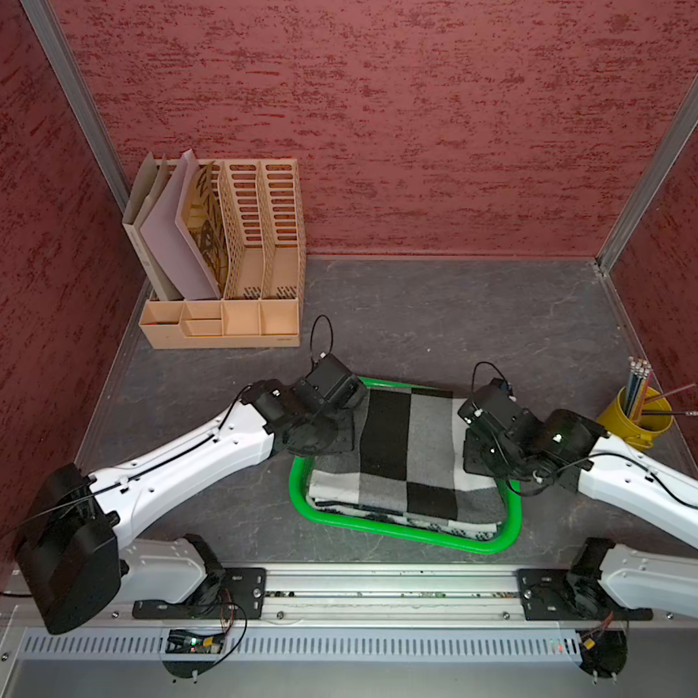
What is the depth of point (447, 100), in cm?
93.8
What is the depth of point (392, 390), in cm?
87.0
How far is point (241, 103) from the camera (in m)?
0.944
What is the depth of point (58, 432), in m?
0.890
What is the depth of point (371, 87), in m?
0.915
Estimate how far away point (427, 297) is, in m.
1.162
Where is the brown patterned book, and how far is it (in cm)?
(203, 213), 102.6 cm
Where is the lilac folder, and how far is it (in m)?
(182, 269), 1.043 m
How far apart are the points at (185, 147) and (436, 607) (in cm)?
99.2
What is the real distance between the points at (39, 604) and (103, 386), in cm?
69.3
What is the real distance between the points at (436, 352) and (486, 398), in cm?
44.3
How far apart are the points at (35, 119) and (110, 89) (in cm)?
16.1
